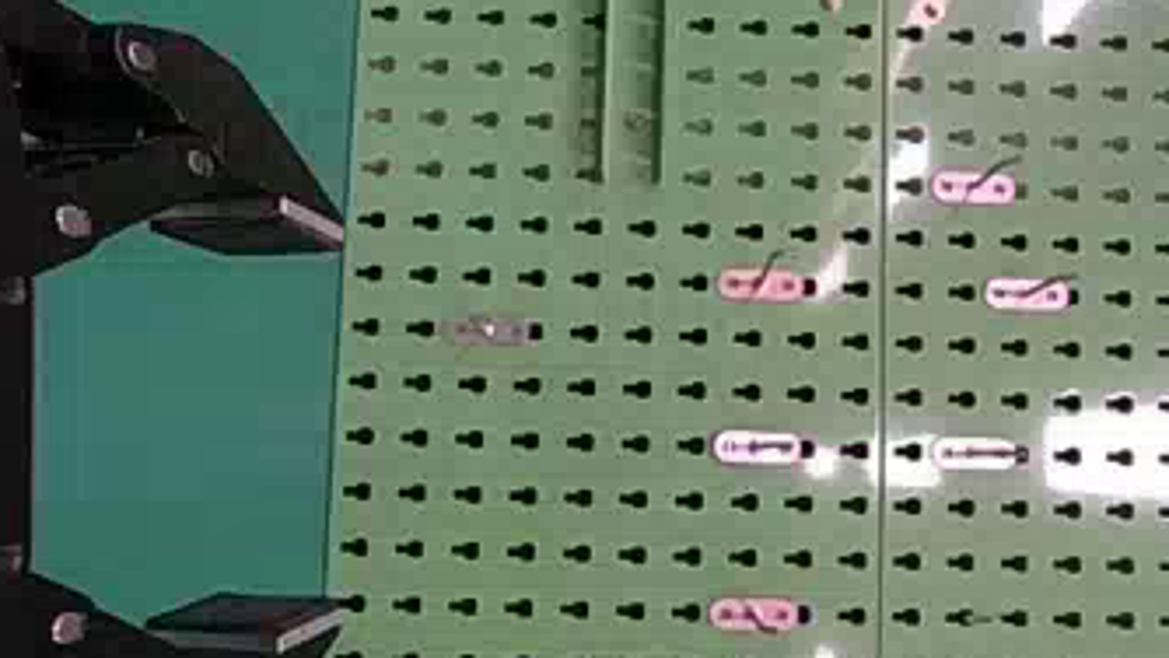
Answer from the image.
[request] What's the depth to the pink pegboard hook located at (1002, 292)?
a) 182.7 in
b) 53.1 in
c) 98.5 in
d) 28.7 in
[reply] d
